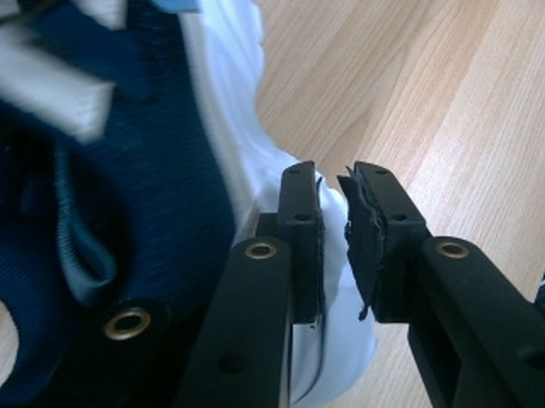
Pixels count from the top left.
Tell me which of pixel column 533, row 172 and pixel column 394, row 267 is more distant from the lens.
[1] pixel column 533, row 172 [2] pixel column 394, row 267
=> [1]
Depth estimate for pixel column 310, row 68, please.
[1] 387 mm [2] 203 mm
=> [2]
Order pixel column 532, row 126 and pixel column 404, row 313 by distance to the camera: which is closest?
[1] pixel column 532, row 126 [2] pixel column 404, row 313
=> [2]
Which is farther away in this picture, pixel column 493, row 373 or pixel column 404, row 116?
[1] pixel column 493, row 373 [2] pixel column 404, row 116
=> [2]
What's the length of the vector from pixel column 493, row 373 to pixel column 533, row 172?
[1] 101 mm [2] 190 mm
=> [2]
